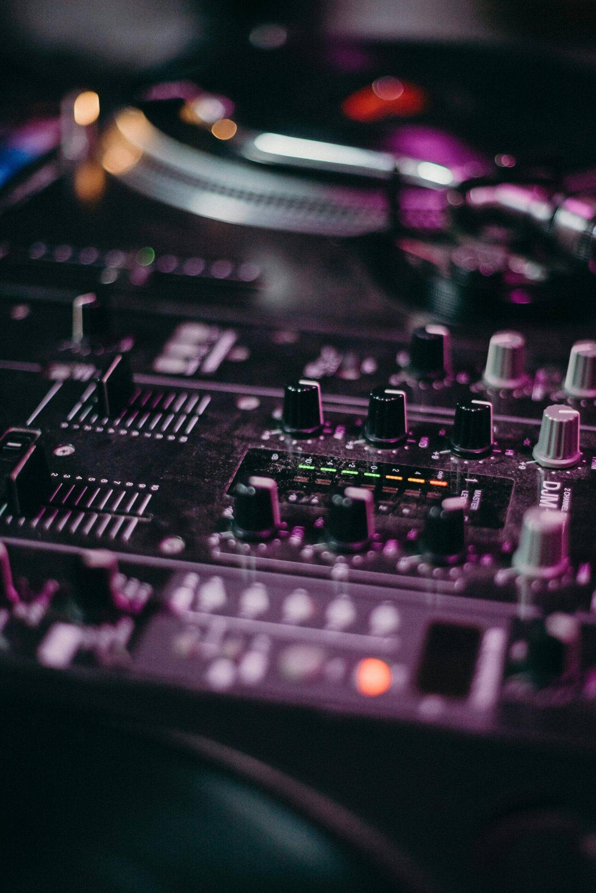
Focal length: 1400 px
Input: width check, the silver knob located at (542, 544) vs 3 cm: is it wider
(Y/N)
Output: N
Input: width check, the black knob located at (115, 387) vs 3 cm: is it wider
(Y/N)
Output: N
Input: Which is nearer to us in this shot, the silver knob located at (542, 544) or the black knob located at (115, 387)?
Output: the silver knob
Input: Guess the length of the black knob located at (115, 387).
Output: 2.3 cm
Input: How long would the silver knob located at (542, 544) be if I held it up to a ruler?
Output: 2.1 cm
